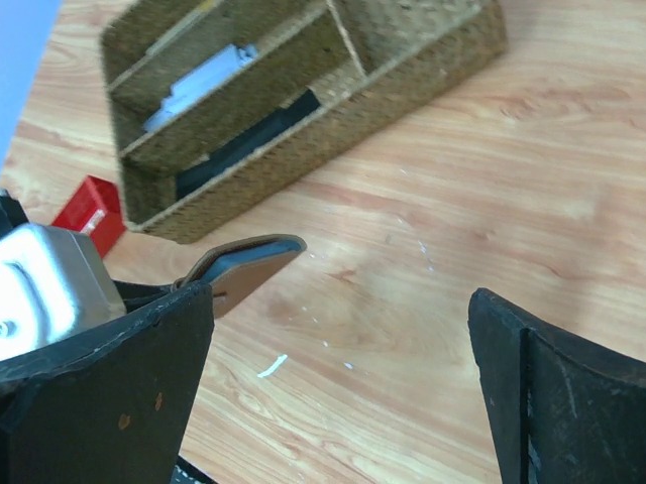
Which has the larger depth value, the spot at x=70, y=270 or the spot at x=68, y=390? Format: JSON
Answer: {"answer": "spot at x=70, y=270"}
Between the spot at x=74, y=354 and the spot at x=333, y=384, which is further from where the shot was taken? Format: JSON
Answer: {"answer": "spot at x=333, y=384"}
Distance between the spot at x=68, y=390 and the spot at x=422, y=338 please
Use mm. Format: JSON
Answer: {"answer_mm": 265}
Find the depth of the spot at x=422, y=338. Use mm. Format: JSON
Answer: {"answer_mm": 312}
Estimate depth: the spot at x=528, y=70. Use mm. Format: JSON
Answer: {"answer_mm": 308}
